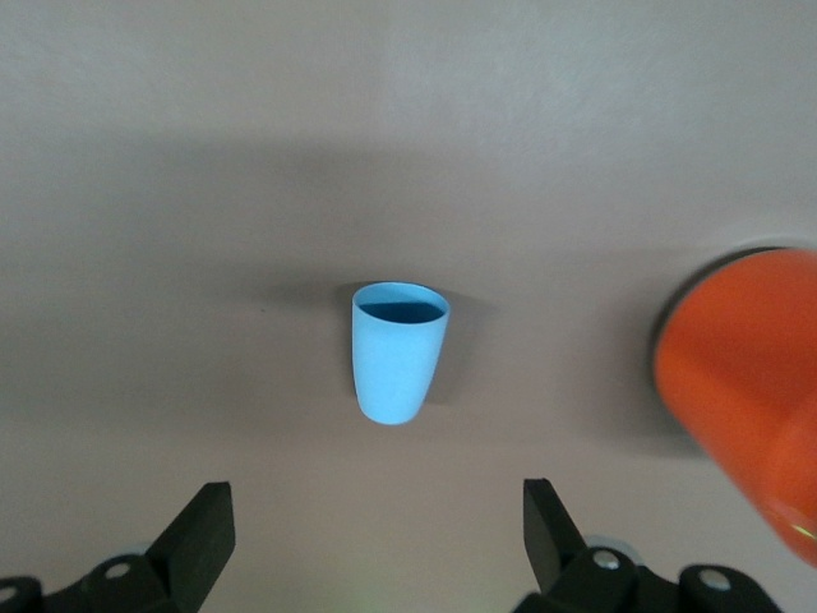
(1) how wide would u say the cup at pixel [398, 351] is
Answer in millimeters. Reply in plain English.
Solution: Side to side, the width of the cup at pixel [398, 351] is about 74 mm.
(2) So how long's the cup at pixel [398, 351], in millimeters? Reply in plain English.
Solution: At full length, the cup at pixel [398, 351] measures close to 122 mm.
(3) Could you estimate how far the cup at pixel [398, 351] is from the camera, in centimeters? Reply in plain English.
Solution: The camera sees the cup at pixel [398, 351] at a depth of 38.3 cm.
